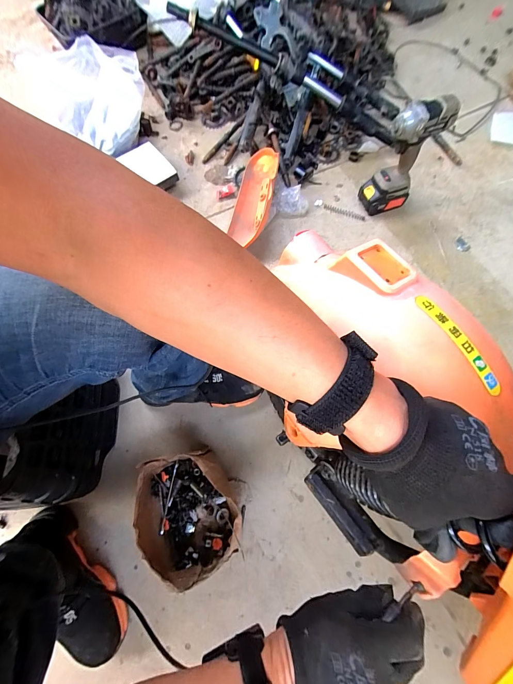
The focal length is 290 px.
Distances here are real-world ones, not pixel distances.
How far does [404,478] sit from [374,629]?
20.5cm

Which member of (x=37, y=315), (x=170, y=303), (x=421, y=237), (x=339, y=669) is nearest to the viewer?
(x=170, y=303)

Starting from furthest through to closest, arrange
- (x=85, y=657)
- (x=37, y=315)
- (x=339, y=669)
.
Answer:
(x=85, y=657), (x=339, y=669), (x=37, y=315)

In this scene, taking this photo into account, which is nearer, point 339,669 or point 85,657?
point 339,669

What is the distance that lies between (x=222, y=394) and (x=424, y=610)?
20.87 inches

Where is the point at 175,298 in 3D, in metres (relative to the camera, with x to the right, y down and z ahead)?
(-0.042, -0.022, 0.150)

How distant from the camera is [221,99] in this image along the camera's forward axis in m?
0.91

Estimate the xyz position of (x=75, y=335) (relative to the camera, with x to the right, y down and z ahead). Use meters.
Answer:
(-0.138, -0.005, 0.223)

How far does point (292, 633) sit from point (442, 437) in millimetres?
259

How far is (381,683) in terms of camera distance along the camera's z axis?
0.25m

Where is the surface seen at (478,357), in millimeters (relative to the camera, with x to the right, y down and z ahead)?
(196, 13, 258)

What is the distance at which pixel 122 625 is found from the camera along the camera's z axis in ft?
1.67

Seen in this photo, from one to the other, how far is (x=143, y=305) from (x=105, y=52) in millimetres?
1113

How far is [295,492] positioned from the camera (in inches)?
23.29

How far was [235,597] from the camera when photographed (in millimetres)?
544

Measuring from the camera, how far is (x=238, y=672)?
0.26 m

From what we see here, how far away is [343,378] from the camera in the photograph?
16.9cm

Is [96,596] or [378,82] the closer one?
[96,596]

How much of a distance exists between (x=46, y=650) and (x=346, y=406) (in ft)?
1.66

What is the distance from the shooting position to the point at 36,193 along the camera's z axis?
0.13 meters

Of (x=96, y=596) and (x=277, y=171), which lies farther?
(x=277, y=171)

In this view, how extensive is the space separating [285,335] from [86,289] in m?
0.11

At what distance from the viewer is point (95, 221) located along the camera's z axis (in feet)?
0.45
